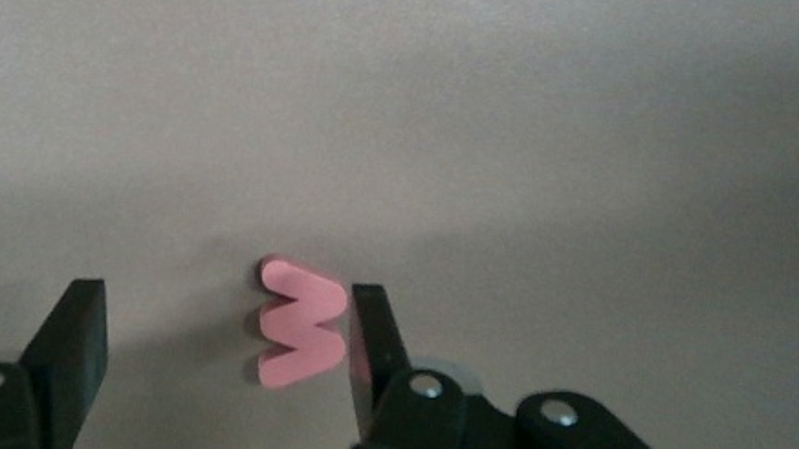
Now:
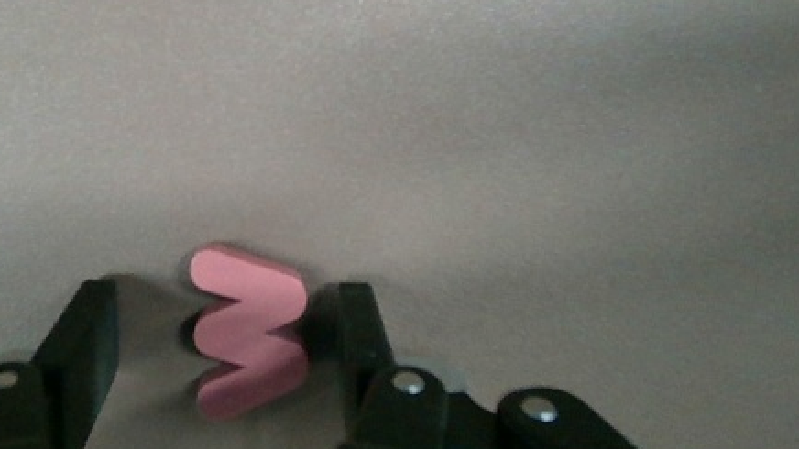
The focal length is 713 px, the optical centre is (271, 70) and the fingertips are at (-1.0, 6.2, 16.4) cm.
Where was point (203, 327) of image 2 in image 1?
[267, 318]
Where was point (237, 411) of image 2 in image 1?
[289, 382]
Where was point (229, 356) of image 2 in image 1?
[285, 340]
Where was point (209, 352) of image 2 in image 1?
[270, 337]
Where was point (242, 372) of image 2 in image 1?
[295, 354]
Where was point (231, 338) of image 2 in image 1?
[286, 326]
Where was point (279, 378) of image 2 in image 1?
[324, 359]
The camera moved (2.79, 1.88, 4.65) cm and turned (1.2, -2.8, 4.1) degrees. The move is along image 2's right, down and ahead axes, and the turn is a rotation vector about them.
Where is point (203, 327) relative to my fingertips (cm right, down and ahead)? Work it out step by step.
In image 1: (267, 318)
Lens distortion: small
Corrected for the turn = (267, 318) rotated by (-1.2, 2.8, -4.1) degrees = (320, 334)
Shift in x = 320 − 203 = 117 px
Pixels from centre = 320 − 271 = 49 px
Depth = (focal length × move right − pixels from centre × move ahead) ÷ shift = (713 × 2.79 − 49 × 4.65) ÷ 117 = (1989.27 − 227.85) ÷ 117 = 1761.42 ÷ 117 = 15.1 cm
Right of the camera = (x − centre x) × depth ÷ focal length = (203 − 271) × 15.1 ÷ 713 = -1.4 cm
Down from the camera = (y − centre y) × depth ÷ focal length = (327 − 70) × 15.1 ÷ 713 = 5.4 cm
From the fingertips = (right, down, depth) − fingertips = (-1.4, 5.4, 15.1) − (-1.0, 6.2, 16.4) = (-0.4, -0.8, -1.3) cm
Would the fingertips close on that exact spot? yes
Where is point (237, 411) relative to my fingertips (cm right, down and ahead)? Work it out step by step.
In image 1: (289, 382)
Lens distortion: small
Corrected for the turn = (289, 382) rotated by (-1.2, 2.8, -4.1) degrees = (347, 398)
Shift in x = 347 − 237 = 110 px
Pixels from centre = 347 − 271 = 76 px
Depth = (focal length × move right − pixels from centre × move ahead) ÷ shift = (713 × 2.79 − 76 × 4.65) ÷ 110 = (1989.27 − 353.4) ÷ 110 = 1635.87 ÷ 110 = 14.9 cm
Right of the camera = (x − centre x) × depth ÷ focal length = (237 − 271) × 14.9 ÷ 713 = -0.7 cm
Down from the camera = (y − centre y) × depth ÷ focal length = (411 − 70) × 14.9 ÷ 713 = 7.1 cm
From the fingertips = (right, down, depth) − fingertips = (-0.7, 7.1, 14.9) − (-1.0, 6.2, 16.4) = (0.3, 0.9, -1.5) cm
Would the fingertips close on that exact spot? yes
